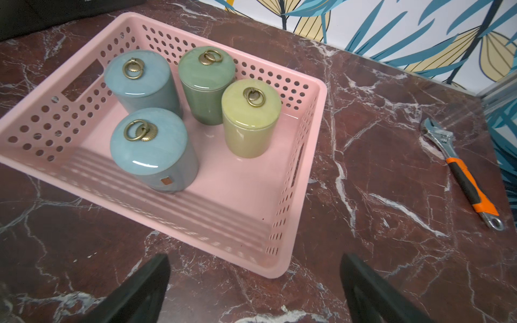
From the camera's perspective, is 'to the left of the light blue tea canister at [151, 148]' a wrong description of where the yellow-green canister at [252, 103] is? Format: JSON
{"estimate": "yes"}
To nest the yellow-green canister at [252, 103] onto the light blue tea canister at [151, 148], which horizontal direction must the yellow-green canister at [252, 103] move as the camera sees it: left or right? Format: JSON
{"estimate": "left"}
